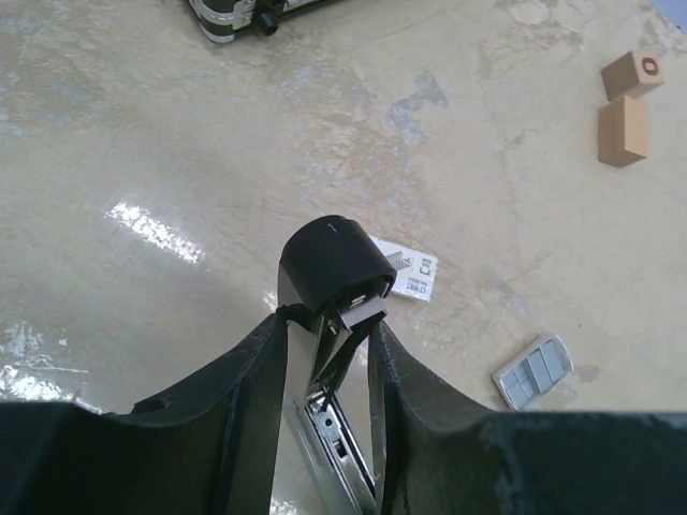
From where this photo was taken, how far away is the point at (218, 102)? In centimeters, please. Roughly is fine. Use a full sentence. -> Relative to the camera, the point at (218, 102) sits at a depth of 26 cm.
The point at (341, 348) and the point at (618, 155): which of them is farther from the lens? Use a full sentence. -> Of the point at (341, 348) and the point at (618, 155), the one farther from the camera is the point at (618, 155).
How far would I have to move to get from the point at (96, 402) to the point at (618, 155) in a straight line? In centimeters, please. Roughly is fine. Use a full sentence. -> The point at (96, 402) and the point at (618, 155) are 41 cm apart.
Work out which of the point at (1, 369) and the point at (633, 328) is closer to the camera. Use a full sentence. -> Measured from the camera, the closer of the point at (1, 369) and the point at (633, 328) is the point at (1, 369).
Give me the depth of the point at (96, 402). In centimeters, please. Roughly is fine. Use a full sentence. -> Along the camera's viewing axis, the point at (96, 402) is 22 cm out.
Estimate how far from the lens the point at (99, 52) is. In centimeters, please. Roughly is fine. Use a full sentence. -> The depth of the point at (99, 52) is 24 cm.
